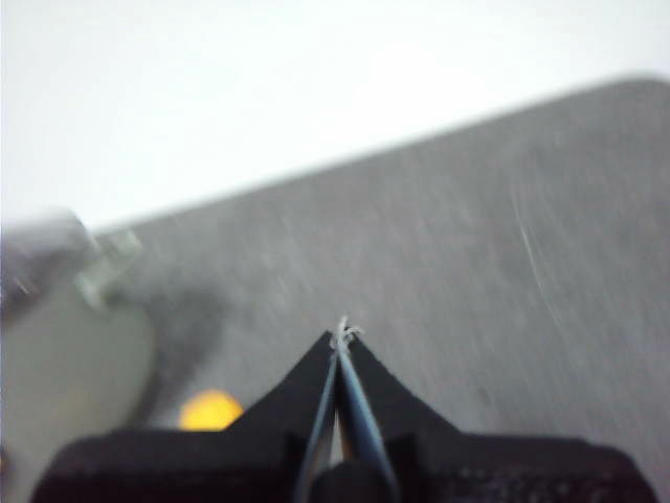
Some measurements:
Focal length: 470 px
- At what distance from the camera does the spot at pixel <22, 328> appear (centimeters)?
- 28.2 centimeters
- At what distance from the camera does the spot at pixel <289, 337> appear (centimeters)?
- 40.9 centimeters
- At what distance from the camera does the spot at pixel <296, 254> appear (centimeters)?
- 53.9 centimeters
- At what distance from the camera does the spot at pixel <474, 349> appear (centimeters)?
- 33.6 centimeters
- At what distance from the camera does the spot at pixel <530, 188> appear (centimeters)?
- 51.4 centimeters
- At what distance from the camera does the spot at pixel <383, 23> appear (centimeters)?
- 64.7 centimeters
